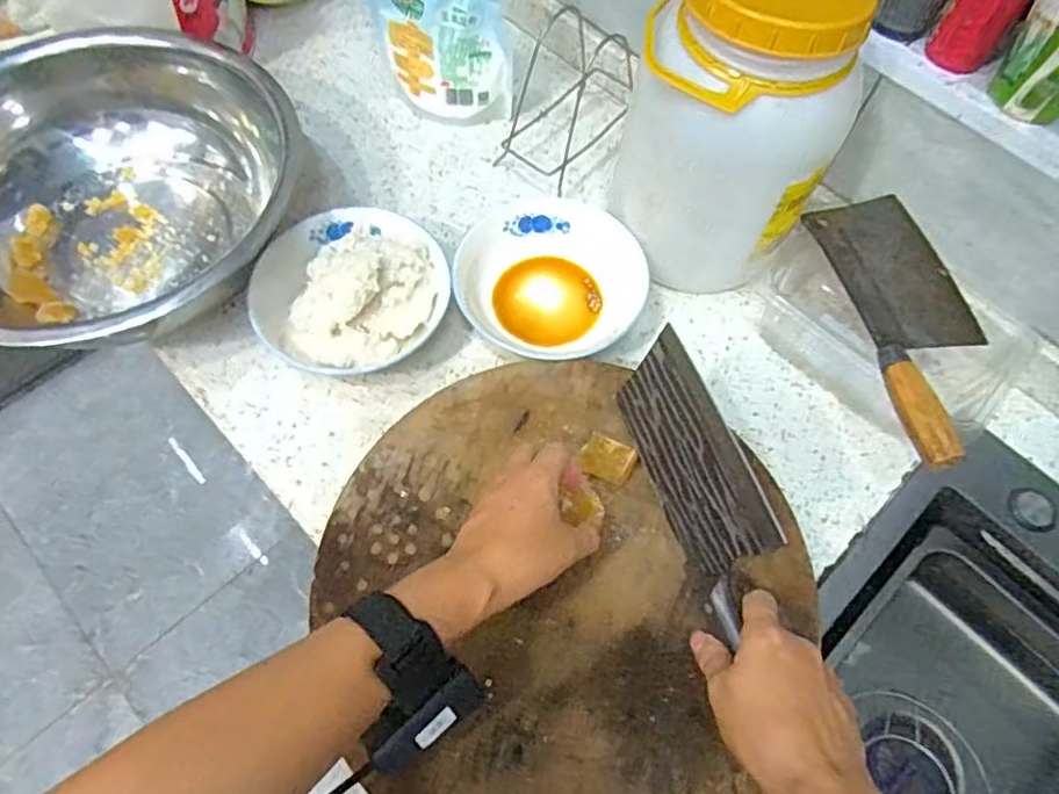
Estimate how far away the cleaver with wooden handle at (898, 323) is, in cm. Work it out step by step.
Endpoints: (840, 206), (962, 457)
True span: about 23.2 cm
Span in the image = sqrt((962 - 840)^2 + (457 - 206)^2) = 279 px
Focal length: about 690 px
Distance from the camera = focal length * true span / span in the image = 690 * 23.2 / 279 = 57.4 cm
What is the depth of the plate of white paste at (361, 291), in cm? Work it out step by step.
Endpoints: (246, 291), (450, 291)
True span: about 19.0 cm
Span in the image = 450 - 246 = 204 px
Distance from the camera = focal length * true span / span in the image = 690 * 19.0 / 204 = 64.3 cm
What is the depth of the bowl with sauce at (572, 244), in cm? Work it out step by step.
Endpoints: (452, 278), (649, 278)
True span: about 19.4 cm
Span in the image = 649 - 452 = 197 px
Distance from the camera = focal length * true span / span in the image = 690 * 19.4 / 197 = 67.9 cm
